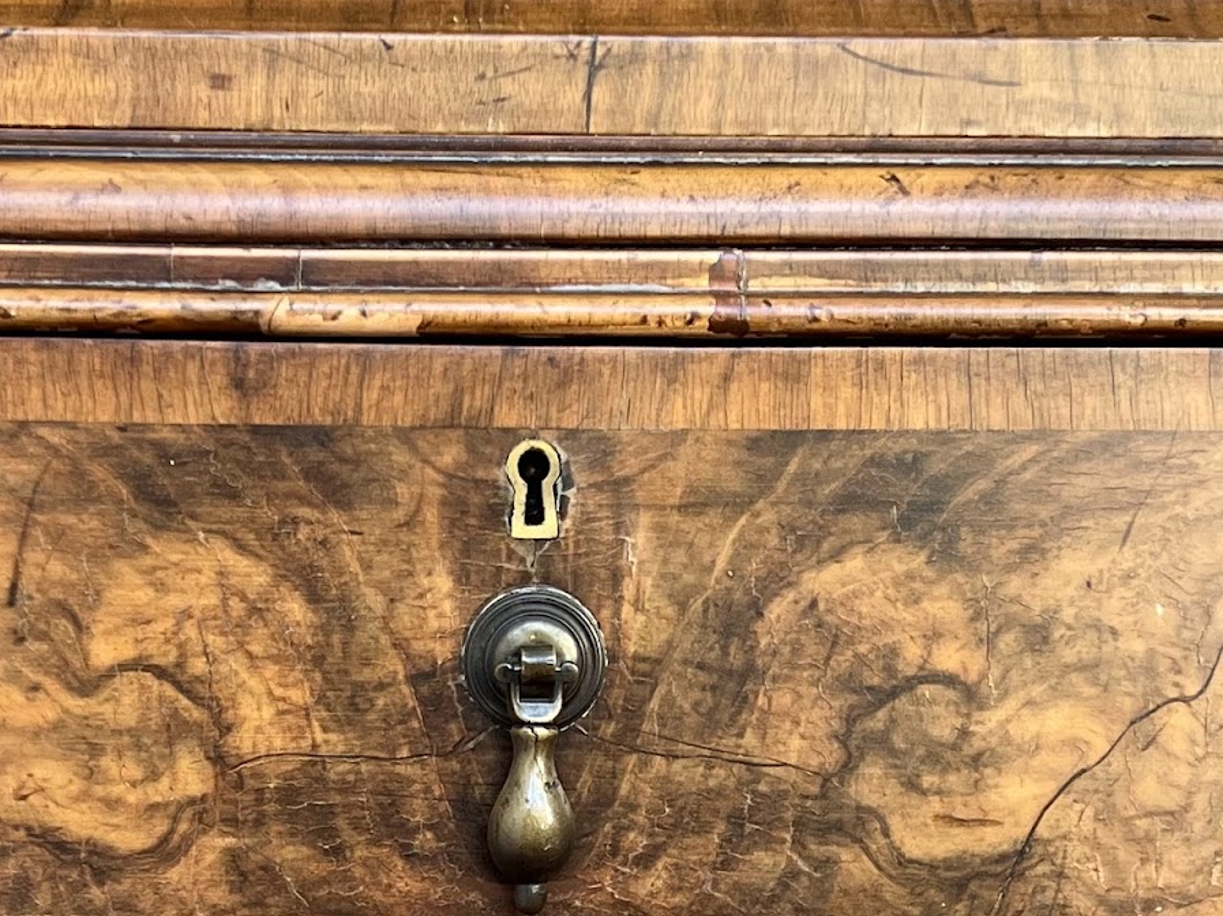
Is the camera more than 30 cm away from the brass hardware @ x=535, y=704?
Yes.
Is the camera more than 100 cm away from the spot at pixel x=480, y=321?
No.
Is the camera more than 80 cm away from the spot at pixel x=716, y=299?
No.
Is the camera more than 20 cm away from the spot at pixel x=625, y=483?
Yes.
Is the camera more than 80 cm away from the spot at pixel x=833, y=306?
No.
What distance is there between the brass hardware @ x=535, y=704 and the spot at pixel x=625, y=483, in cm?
5.2 cm.
